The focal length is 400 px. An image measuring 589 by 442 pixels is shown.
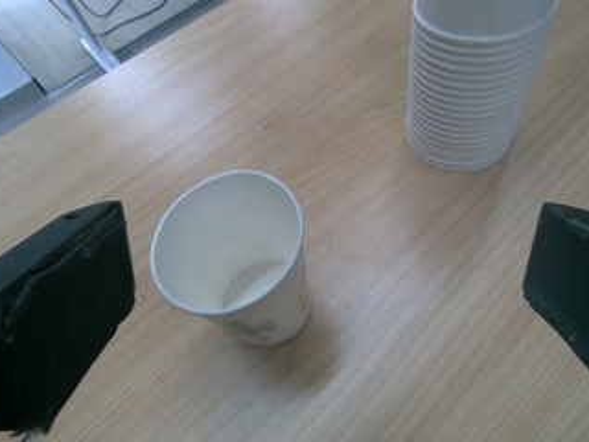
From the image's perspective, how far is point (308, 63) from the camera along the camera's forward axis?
1.208 feet

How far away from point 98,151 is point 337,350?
0.272m

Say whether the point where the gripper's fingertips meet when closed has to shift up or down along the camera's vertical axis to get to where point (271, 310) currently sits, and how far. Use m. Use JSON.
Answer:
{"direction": "down", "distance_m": 0.037}

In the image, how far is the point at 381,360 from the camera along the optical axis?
21.3 cm

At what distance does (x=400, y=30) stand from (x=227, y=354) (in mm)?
322

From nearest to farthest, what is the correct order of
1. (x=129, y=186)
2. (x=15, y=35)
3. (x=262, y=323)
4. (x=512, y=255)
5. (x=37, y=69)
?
1. (x=262, y=323)
2. (x=512, y=255)
3. (x=129, y=186)
4. (x=37, y=69)
5. (x=15, y=35)

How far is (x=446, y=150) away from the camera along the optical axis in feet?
0.851

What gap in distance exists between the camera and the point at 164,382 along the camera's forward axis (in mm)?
228

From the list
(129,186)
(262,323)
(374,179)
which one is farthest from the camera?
(129,186)

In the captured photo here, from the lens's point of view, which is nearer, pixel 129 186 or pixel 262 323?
pixel 262 323

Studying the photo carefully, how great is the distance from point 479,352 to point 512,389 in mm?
22

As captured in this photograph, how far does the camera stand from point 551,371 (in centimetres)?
19.4

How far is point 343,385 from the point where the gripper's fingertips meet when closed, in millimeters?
130

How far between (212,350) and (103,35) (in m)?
1.767

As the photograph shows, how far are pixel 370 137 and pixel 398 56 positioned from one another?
101 millimetres

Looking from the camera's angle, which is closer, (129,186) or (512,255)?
(512,255)

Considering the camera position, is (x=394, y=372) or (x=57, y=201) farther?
(x=57, y=201)

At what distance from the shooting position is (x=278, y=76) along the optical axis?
366 millimetres

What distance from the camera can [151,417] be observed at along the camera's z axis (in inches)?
8.63

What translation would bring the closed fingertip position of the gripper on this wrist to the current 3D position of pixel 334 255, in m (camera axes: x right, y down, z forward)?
(0.013, 0.020, 0.141)

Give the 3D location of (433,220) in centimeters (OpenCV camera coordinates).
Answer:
(8.9, -0.1, 25.3)

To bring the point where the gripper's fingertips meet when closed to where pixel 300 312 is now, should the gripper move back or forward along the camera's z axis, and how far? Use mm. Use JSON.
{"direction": "forward", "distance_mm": 100}

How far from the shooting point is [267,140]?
0.322 metres

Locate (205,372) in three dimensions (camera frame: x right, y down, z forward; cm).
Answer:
(-5.0, 8.6, 22.7)

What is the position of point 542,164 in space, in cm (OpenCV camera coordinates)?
(16.5, -3.7, 26.0)

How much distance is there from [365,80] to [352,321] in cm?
21.3

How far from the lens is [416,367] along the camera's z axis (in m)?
0.207
